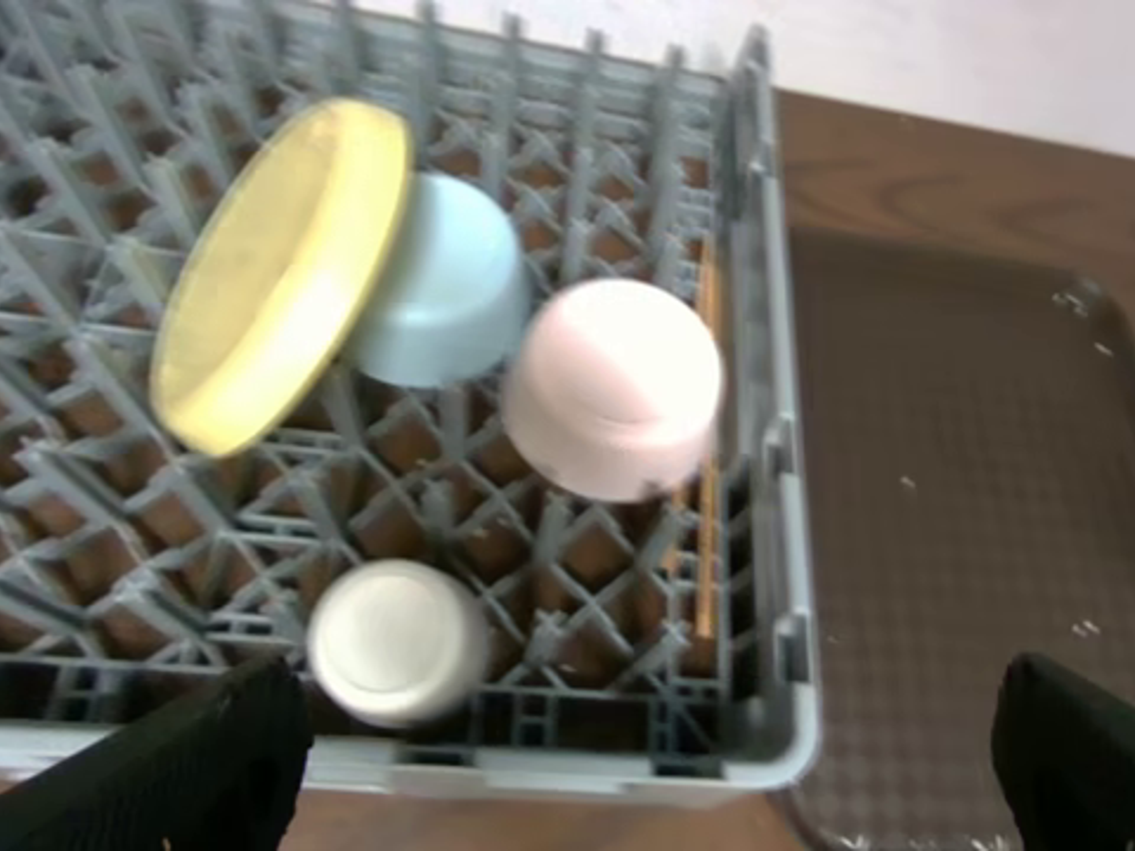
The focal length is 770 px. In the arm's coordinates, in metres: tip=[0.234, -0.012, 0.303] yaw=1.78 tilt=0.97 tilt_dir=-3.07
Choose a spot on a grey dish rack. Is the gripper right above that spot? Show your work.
Grey dish rack: at (105, 563)
Where the gripper would land: (515, 792)
Gap right in the image ≈ -0.203 m
Gap up in the image ≈ 0.100 m
Image right, in the arm's axes = (cos(yaw), sin(yaw)) = (cos(1.78), sin(1.78)) = (-0.208, 0.978)
Image up, in the arm's axes = (-sin(yaw), cos(yaw)) = (-0.978, -0.208)
Move = gap right * image right + gap up * image up = -0.203 * (-0.208, 0.978) + 0.100 * (-0.978, -0.208) = (-0.056, -0.219) m
Target = tip + move = (0.234, -0.012) + (-0.056, -0.219) = (0.178, -0.231) m
Distance to move = sqrt((-0.056)^2 + (-0.219)^2) = 0.226 m
Lined up (within 0.02 m)? 0.226 >= 0.02, so no
